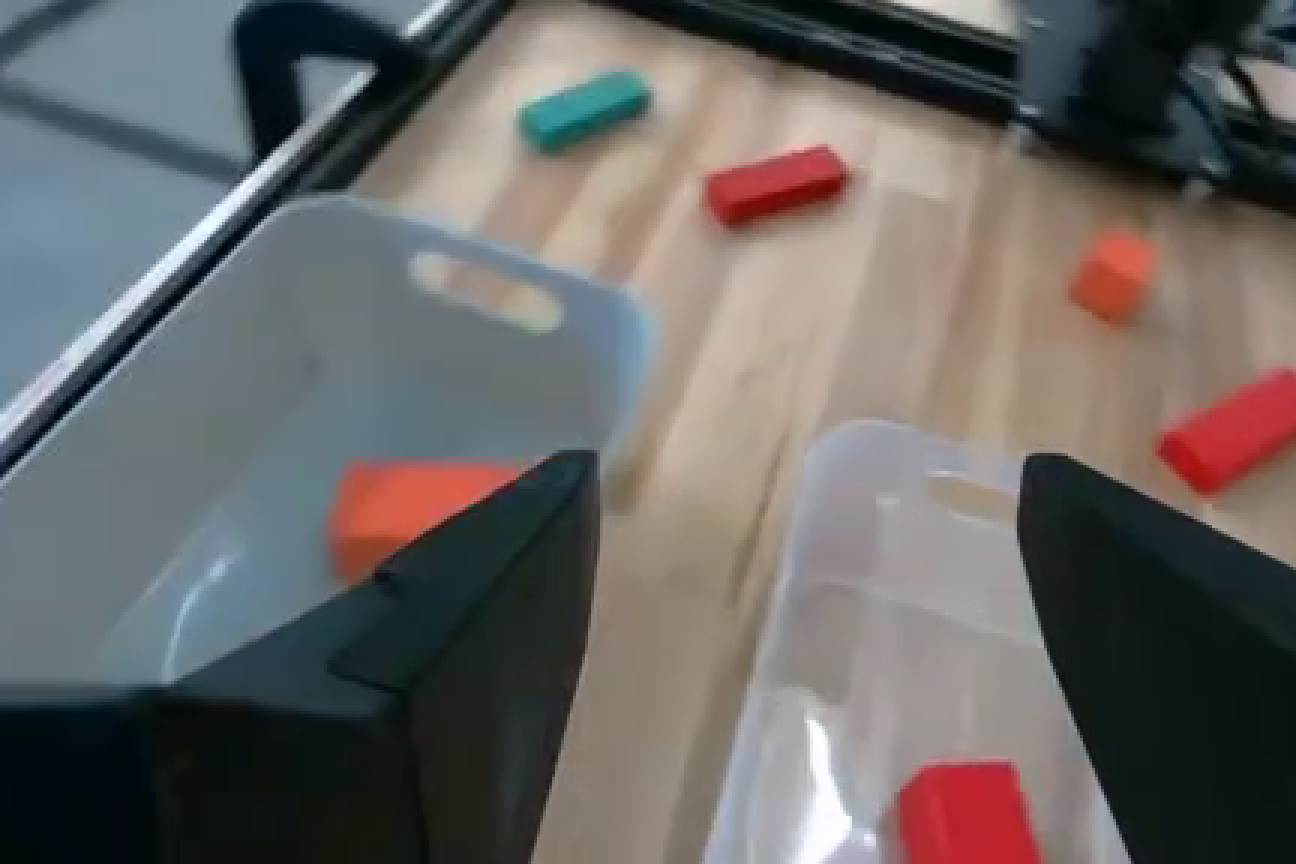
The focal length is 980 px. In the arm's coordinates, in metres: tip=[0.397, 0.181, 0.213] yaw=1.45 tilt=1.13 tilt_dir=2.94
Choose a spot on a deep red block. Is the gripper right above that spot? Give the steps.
Deep red block: pixel (961, 799)
Going straight down, the gripper lands: below the picture
Offset right in the picture ~ 0.085 m
Offset up in the picture ~ 0.038 m
Picture right, in the arm's axes = (cos(yaw), sin(yaw)) = (cos(1.45), sin(1.45)) = (0.121, 0.993)
Picture up, in the arm's axes = (-sin(yaw), cos(yaw)) = (-0.993, 0.121)
Move = offset right * picture right + offset up * picture up = 0.085 * (0.121, 0.993) + 0.038 * (-0.993, 0.121) = (-0.027, 0.089) m
Target = tip + move = (0.397, 0.181) + (-0.027, 0.089) = (0.370, 0.270) m
Length of the move = sqrt((-0.027)**2 + 0.089**2) = 0.093 m
Lined up (within 0.02 m)? 0.093 >= 0.02, so no
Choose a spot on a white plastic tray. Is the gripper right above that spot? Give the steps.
White plastic tray: pixel (136, 553)
Going straight down, the gripper lands: below the picture
Offset right in the picture ~ -0.173 m
Offset up in the picture ~ 0.101 m
Picture right, in the arm's axes = (cos(yaw), sin(yaw)) = (cos(1.45), sin(1.45)) = (0.121, 0.993)
Picture up, in the arm's axes = (-sin(yaw), cos(yaw)) = (-0.993, 0.121)
Move = offset right * picture right + offset up * picture up = -0.173 * (0.121, 0.993) + 0.101 * (-0.993, 0.121) = (-0.121, -0.160) m
Target = tip + move = (0.397, 0.181) + (-0.121, -0.160) = (0.276, 0.021) m
Length of the move = sqrt((-0.121)**2 + (-0.160)**2) = 0.201 m
Lined up (within 0.02 m)? 0.201 >= 0.02, so no
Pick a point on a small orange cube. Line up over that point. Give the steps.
Small orange cube: pixel (1114, 268)
Going straight down, the gripper lands: below the picture
Offset right in the picture ~ 0.206 m
Offset up in the picture ~ 0.292 m
Picture right, in the arm's axes = (cos(yaw), sin(yaw)) = (cos(1.45), sin(1.45)) = (0.121, 0.993)
Picture up, in the arm's axes = (-sin(yaw), cos(yaw)) = (-0.993, 0.121)
Move = offset right * picture right + offset up * picture up = 0.206 * (0.121, 0.993) + 0.292 * (-0.993, 0.121) = (-0.265, 0.240) m
Target = tip + move = (0.397, 0.181) + (-0.265, 0.240) = (0.132, 0.421) m
Length of the move = sqrt((-0.265)**2 + 0.240**2) = 0.358 m
Lined up already (within 0.02 m)? 0.358 >= 0.02, so no
